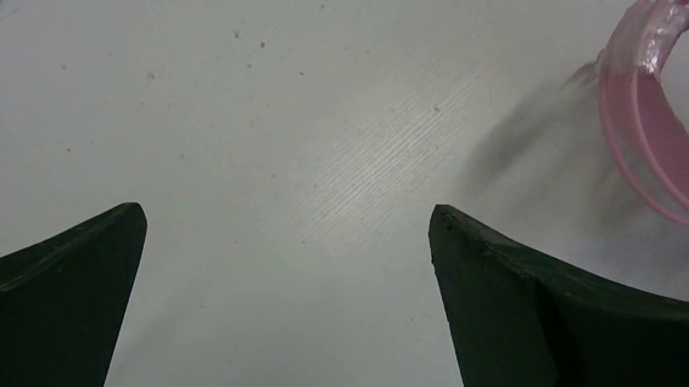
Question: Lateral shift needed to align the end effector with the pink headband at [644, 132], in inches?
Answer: Right by 8.5 in.

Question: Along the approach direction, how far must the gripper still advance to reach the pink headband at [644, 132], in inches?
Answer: 4.2 in.

